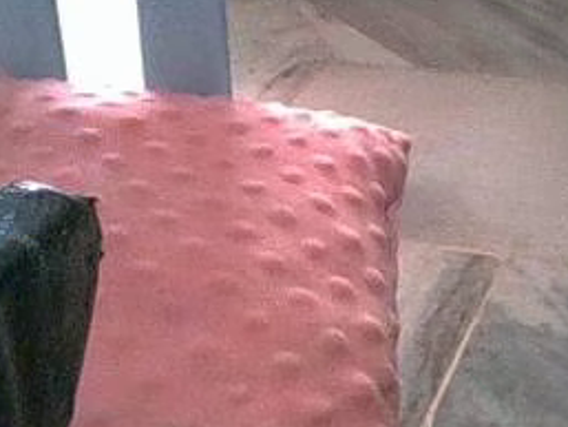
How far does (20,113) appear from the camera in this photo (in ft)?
1.315

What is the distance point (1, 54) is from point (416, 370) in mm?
448

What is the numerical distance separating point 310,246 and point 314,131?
0.276 feet

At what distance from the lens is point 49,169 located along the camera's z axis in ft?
1.213

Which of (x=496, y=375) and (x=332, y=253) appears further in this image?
(x=496, y=375)

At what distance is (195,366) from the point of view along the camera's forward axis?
0.996 feet

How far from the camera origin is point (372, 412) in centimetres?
30.3

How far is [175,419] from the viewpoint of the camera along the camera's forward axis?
11.50 inches

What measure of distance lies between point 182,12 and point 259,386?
0.779 feet

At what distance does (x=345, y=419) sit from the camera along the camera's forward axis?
0.973 ft

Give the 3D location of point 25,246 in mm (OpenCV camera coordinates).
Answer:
(-23, 3, 80)

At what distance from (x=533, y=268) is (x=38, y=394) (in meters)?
0.803

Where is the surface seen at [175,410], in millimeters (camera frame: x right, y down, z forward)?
(-34, 63, 294)

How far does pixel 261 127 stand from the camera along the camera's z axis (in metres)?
0.408

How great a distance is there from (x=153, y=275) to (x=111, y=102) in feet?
0.377

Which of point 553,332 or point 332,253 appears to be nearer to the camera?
point 332,253

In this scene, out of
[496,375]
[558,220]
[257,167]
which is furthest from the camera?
[558,220]

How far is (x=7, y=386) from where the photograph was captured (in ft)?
0.252

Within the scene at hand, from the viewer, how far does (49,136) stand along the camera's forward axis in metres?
0.387

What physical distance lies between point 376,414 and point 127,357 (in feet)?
0.282

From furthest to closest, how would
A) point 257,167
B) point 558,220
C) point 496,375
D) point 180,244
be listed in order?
point 558,220
point 496,375
point 257,167
point 180,244

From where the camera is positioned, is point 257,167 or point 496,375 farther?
point 496,375

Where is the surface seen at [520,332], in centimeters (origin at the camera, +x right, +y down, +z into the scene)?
(21.0, 10.6, 79.2)
